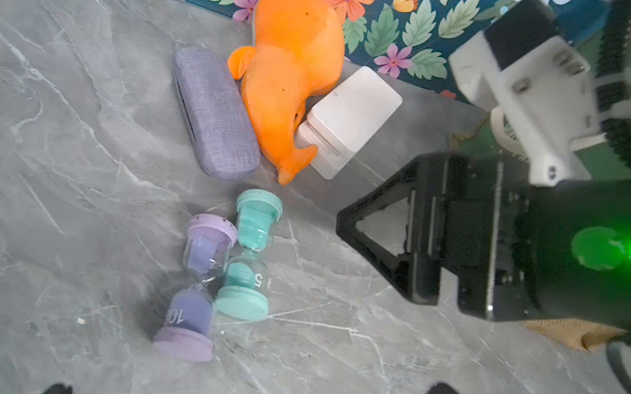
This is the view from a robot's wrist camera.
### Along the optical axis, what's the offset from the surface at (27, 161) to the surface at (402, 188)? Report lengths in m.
-0.077 m.

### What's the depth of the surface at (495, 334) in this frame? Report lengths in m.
0.436 m.

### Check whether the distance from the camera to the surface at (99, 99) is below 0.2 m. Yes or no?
No.

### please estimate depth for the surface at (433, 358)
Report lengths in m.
0.378 m.

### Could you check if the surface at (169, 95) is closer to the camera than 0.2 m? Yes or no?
No.

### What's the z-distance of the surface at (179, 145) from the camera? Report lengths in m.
0.349 m.

